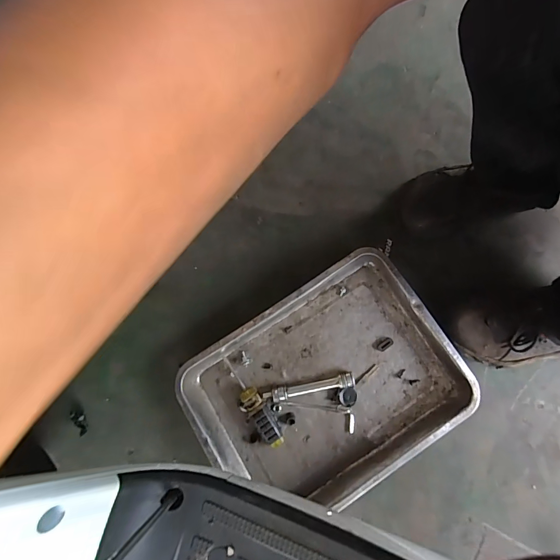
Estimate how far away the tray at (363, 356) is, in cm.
55.0
